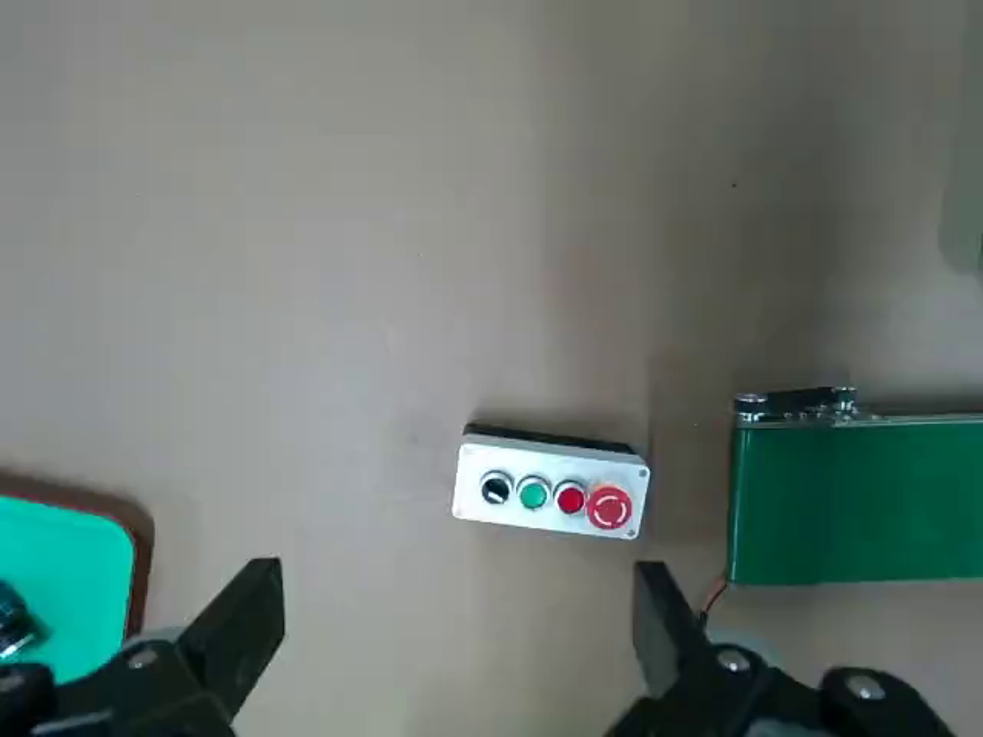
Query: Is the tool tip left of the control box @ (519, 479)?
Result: yep
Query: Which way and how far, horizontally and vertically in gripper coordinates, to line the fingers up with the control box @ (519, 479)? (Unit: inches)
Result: right: 1.0in and down: 3.4in
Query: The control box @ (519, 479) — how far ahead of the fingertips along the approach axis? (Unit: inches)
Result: 14.3in
